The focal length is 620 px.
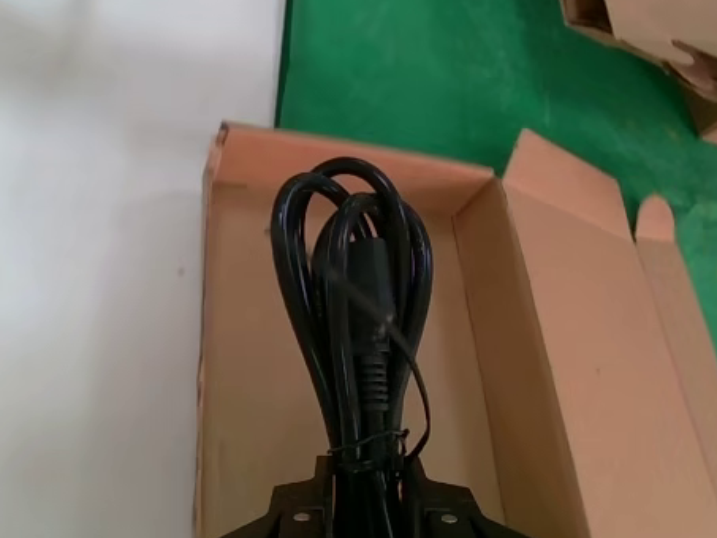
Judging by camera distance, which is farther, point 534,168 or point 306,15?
point 306,15

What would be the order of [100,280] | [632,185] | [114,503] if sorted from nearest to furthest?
[114,503]
[100,280]
[632,185]

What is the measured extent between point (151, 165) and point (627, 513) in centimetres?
33.7

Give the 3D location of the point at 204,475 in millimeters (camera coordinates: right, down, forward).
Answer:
(-73, 99, 296)

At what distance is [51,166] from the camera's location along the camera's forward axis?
34.4 centimetres

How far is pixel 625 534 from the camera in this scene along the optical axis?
33.1 centimetres

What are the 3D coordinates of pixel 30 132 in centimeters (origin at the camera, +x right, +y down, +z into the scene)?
(-18.7, -7.8, 34.7)

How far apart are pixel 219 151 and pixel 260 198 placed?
0.056 metres

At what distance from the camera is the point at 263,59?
1.466ft

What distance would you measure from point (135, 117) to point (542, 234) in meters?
0.269

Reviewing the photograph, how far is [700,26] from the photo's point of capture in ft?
1.467

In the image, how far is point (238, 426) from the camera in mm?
313

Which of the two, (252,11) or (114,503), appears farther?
(252,11)

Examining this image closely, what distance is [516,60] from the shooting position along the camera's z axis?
1.804 feet

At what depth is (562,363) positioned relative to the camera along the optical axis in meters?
0.358

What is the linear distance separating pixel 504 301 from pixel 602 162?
226 millimetres

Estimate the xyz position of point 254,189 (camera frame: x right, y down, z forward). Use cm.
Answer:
(-6.3, -4.9, 37.5)

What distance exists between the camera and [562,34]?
0.601m

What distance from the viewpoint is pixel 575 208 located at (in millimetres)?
451

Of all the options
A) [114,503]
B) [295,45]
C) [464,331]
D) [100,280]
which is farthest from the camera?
[295,45]

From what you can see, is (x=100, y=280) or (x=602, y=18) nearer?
(x=100, y=280)

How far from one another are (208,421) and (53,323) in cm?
9.2

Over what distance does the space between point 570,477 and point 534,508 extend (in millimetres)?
31
